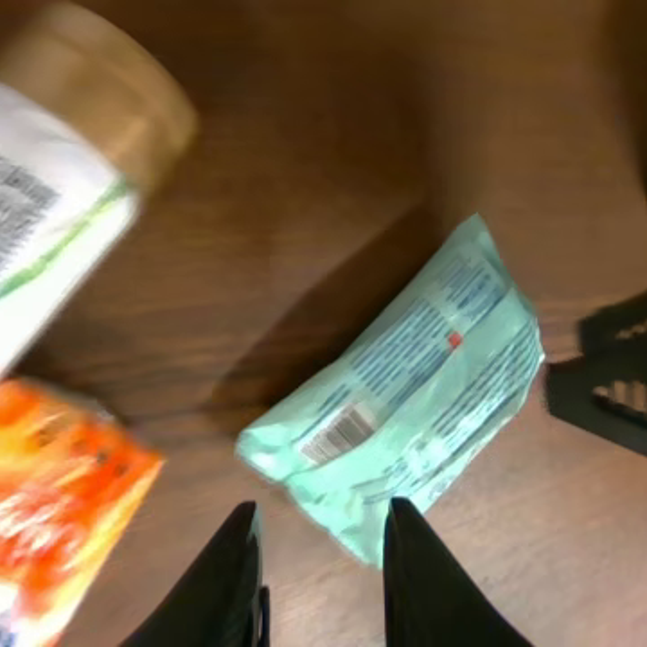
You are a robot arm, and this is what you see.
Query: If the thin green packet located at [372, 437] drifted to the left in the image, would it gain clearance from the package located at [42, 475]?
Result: No
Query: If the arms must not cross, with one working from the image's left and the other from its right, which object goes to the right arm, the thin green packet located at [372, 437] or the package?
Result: The thin green packet
